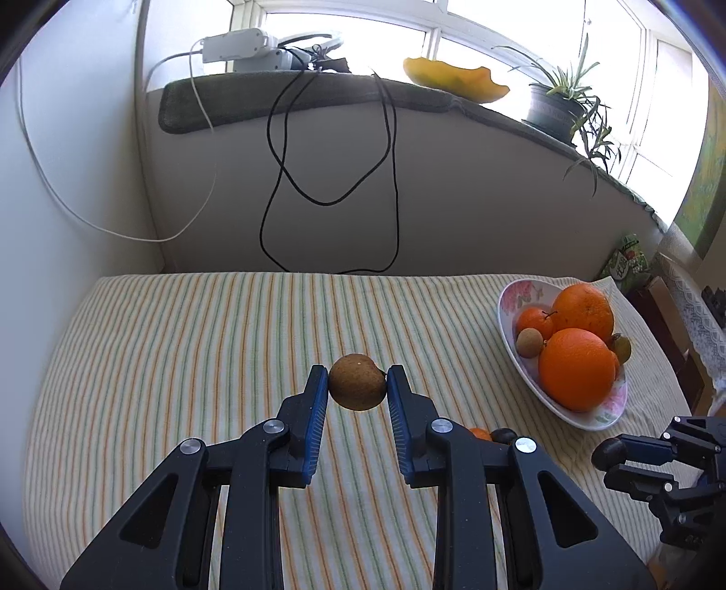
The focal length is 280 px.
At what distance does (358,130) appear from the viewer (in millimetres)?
330

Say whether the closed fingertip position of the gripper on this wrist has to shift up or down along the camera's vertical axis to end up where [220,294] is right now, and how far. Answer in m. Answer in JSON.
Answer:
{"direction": "up", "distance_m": 0.041}

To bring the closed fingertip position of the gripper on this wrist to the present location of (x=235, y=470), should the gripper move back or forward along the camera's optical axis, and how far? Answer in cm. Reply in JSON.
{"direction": "back", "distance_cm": 7.2}

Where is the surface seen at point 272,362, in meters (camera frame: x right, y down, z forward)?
(-0.061, 0.043, 0.190)

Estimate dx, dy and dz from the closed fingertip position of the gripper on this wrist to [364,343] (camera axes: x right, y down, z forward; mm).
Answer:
(5, -2, 84)

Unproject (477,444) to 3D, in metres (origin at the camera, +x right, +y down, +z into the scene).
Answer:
(0.034, 0.041, 0.068)

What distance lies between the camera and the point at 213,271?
443 mm

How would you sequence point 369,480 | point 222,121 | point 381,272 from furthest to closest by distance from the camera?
point 381,272
point 222,121
point 369,480

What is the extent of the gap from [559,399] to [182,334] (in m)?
0.302

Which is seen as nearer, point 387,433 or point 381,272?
point 387,433

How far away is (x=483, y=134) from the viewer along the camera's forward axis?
1.156ft

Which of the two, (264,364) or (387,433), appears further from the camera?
(264,364)

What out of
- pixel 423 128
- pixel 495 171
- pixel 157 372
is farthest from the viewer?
pixel 495 171

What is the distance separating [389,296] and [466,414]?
0.126 metres

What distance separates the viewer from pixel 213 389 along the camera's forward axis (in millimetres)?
167

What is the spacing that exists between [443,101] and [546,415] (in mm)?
404

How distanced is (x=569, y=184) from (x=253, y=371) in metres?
0.649

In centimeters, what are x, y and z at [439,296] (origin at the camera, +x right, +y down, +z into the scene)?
(8.0, -0.6, 26.8)

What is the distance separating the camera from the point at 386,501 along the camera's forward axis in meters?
0.133

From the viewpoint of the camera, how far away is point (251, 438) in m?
0.072

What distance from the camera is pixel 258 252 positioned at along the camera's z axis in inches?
17.30

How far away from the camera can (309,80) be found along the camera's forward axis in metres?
0.271

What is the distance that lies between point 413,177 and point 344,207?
0.387 feet

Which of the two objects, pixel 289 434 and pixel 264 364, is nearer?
pixel 289 434

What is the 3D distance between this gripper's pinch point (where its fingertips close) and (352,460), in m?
0.064

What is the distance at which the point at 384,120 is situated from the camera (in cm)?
32.3
